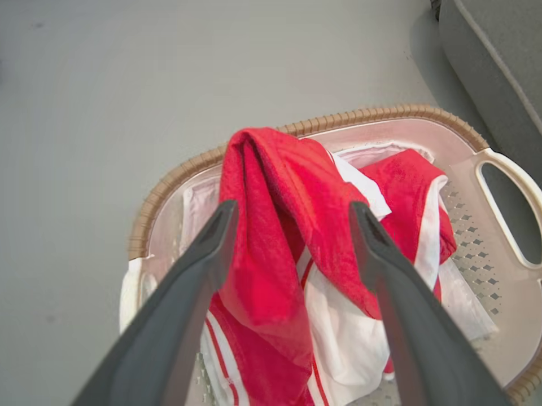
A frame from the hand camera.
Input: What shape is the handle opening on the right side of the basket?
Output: Oval
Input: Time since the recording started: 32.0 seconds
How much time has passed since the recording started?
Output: 32.0 seconds
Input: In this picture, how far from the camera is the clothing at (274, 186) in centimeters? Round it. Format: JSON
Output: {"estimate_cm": 15}
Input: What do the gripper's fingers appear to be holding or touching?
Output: Red and white fabric
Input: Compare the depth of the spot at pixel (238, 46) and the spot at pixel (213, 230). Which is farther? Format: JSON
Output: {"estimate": "spot at pixel (238, 46)"}
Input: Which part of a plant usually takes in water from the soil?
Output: The roots
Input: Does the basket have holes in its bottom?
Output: Yes, many small holes
